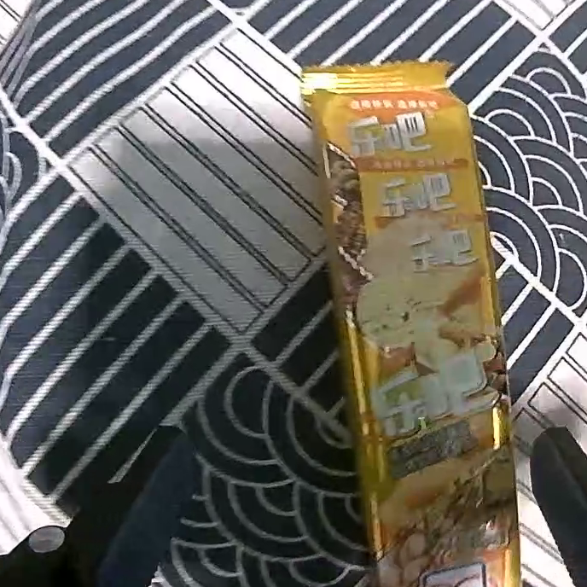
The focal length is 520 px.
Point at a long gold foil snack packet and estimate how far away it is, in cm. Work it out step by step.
Pixel: (413, 274)
Edge pixels: (353, 427), (508, 407)
Apparent span = sqrt((508 - 353)**2 + (427 - 407)**2) = 156 px
Actual span ~ 3.8 cm
Depth = focal length * actual span / apparent span = 520 * 3.8 / 156 = 12.7 cm
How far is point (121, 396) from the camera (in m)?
0.129
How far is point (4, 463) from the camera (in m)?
0.121
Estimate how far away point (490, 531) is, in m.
0.118
